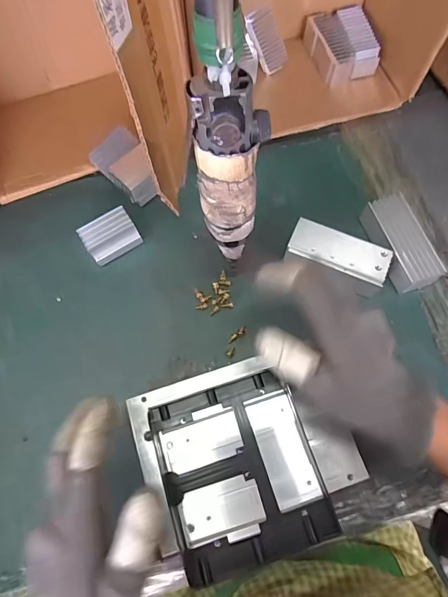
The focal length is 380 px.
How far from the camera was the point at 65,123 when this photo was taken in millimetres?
557

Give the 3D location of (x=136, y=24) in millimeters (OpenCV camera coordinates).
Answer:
(-65, -204, 282)

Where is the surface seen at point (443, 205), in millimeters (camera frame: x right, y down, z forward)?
(255, -108, 441)

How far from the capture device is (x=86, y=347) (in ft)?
1.273

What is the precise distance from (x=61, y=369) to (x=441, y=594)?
0.357 metres

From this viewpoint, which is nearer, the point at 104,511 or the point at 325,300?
the point at 104,511

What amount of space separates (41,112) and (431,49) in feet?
1.650

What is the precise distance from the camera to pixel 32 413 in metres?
0.359

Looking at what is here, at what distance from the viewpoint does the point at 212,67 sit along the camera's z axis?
205mm

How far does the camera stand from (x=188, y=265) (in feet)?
1.353

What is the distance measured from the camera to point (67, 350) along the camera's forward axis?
0.386 metres

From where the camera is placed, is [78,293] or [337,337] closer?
[337,337]

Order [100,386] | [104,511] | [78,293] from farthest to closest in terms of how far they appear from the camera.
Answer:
[78,293]
[100,386]
[104,511]

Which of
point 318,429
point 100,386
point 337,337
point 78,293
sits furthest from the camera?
point 78,293

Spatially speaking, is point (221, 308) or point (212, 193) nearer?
point (212, 193)

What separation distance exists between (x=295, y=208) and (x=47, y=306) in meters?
0.297

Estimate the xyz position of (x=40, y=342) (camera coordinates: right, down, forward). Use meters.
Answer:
(-0.188, 0.045, 0.387)

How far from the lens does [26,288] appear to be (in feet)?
1.335

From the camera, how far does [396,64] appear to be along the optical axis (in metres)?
0.485

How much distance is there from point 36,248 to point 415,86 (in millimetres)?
499

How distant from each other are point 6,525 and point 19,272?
9.60 inches

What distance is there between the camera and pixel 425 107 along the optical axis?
499 millimetres

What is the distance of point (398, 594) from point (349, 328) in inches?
7.70
